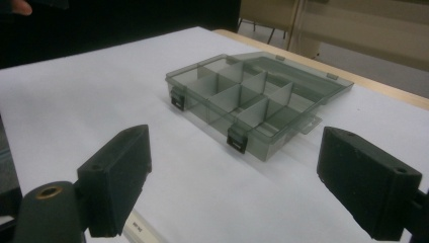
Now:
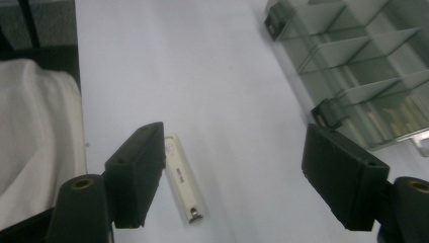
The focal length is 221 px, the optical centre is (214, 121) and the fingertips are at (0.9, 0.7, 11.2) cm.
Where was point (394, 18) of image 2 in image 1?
[252, 72]
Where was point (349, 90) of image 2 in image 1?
[239, 115]
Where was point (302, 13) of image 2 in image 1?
[191, 87]
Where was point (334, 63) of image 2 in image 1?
[229, 108]
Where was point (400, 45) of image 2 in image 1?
[264, 83]
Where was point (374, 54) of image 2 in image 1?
[253, 94]
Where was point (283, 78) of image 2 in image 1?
[199, 131]
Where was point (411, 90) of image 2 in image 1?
[287, 106]
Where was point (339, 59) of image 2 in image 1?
[231, 104]
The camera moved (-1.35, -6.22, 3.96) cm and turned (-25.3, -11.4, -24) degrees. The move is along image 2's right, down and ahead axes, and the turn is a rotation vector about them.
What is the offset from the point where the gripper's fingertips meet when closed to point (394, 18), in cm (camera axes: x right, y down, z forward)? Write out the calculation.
In image 1: (252, 72)
Lens distortion: small
With the camera's turn undone = (252, 72) rotated by (25.3, 11.4, 24) degrees = (359, -17)
Disparity in x = 359 - 394 = -35 px
Pixels from centre = 359 - 214 = 145 px
Depth = (focal length * move right - pixels from centre * move ahead) / disparity = (221 * (-1.35) - 145 * 3.96) / (-35) = (-298.35 - 574.2) / (-35) = -872.55 / (-35) = 24.9 cm
Right of the camera: about 20.5 cm
Down from the camera: about -11.7 cm
Offset = (right, down, depth) - fingertips = (20.5, -11.7, 24.9) - (0.9, 0.7, 11.2) = (19.6, -12.4, 13.7) cm
Between the fingers? no
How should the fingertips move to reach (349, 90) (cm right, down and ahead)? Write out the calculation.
In image 1: (239, 115)
Lens distortion: small
With the camera's turn undone = (239, 115) rotated by (25.3, 11.4, 24) degrees = (313, 33)
Disparity in y = 33 - 90 = -57 px
Pixels from centre = 33 - 121 = -88 px
Depth = (focal length * move down - pixels from centre * move ahead) / disparity = (221 * (-6.22) - (-88) * 3.96) / (-57) = (-1374.62 - (-348.48)) / (-57) = -1026.14 / (-57) = 18.0 cm
Right of the camera: about 11.2 cm
Down from the camera: about -2.5 cm
Offset = (right, down, depth) - fingertips = (11.2, -2.5, 18.0) - (0.9, 0.7, 11.2) = (10.3, -3.2, 6.8) cm
Between the fingers? no
